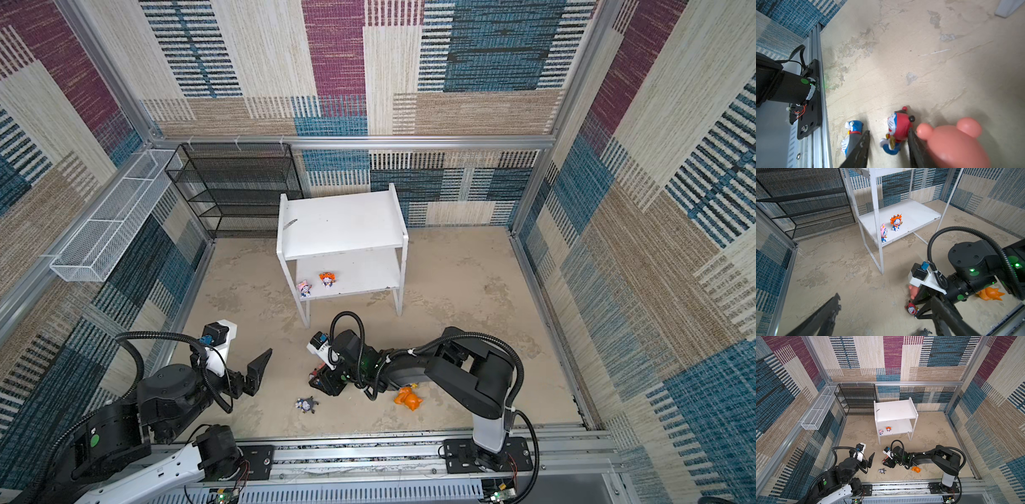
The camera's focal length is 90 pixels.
Q1. State whether the orange toy @ column 990, row 294 appears left or right of the gripper.
A1. Right

Q2. In your own frame, how far and which ways do you need to move to touch the tiny red-hooded toy @ column 911, row 309? [m]
A2. Right 0.088 metres, then down 0.208 metres, then forward 0.124 metres

Q3. 0.2 metres forward along the gripper axis — would that still leave it short of the orange toy @ column 990, row 294? (yes/no)
A3. No

Q4. left or right for the pink toy @ column 913, row 291
A4. Right

Q5. How far to go forward till I'm level with the pink toy @ column 913, row 291? [m]
A5. Approximately 0.163 metres

